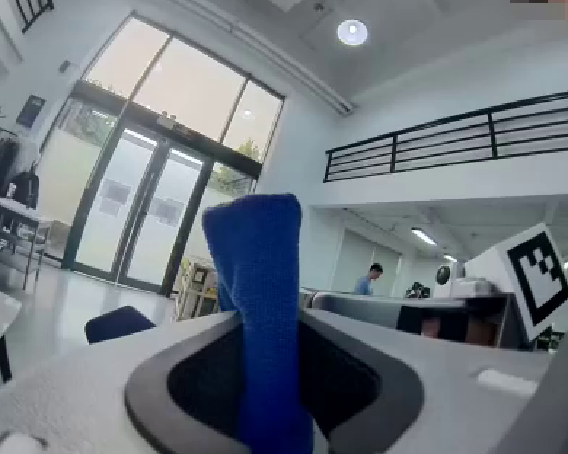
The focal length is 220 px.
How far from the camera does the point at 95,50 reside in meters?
2.05

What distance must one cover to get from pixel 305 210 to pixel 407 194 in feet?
6.60

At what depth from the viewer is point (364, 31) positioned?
2632 millimetres

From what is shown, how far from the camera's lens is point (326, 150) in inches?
177.74

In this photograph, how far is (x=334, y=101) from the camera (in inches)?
166.10

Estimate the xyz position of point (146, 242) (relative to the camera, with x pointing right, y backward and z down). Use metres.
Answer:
(-2.107, -3.049, 0.271)

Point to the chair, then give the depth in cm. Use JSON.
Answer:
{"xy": [121, 325], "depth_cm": 77.2}

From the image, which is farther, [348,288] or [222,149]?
[348,288]

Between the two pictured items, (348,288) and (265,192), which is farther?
(348,288)

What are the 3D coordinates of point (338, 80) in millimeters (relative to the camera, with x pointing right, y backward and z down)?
(1273, -4280, -3292)

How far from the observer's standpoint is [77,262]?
8.099ft

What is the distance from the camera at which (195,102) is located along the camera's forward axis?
3281 mm

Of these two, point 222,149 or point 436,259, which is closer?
point 222,149

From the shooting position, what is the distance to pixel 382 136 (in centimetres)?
341.9

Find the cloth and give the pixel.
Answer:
(262, 328)

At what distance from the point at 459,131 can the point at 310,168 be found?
2694mm

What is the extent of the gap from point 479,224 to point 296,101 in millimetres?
4274

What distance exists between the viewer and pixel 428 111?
2827 millimetres

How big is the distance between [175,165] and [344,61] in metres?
4.08
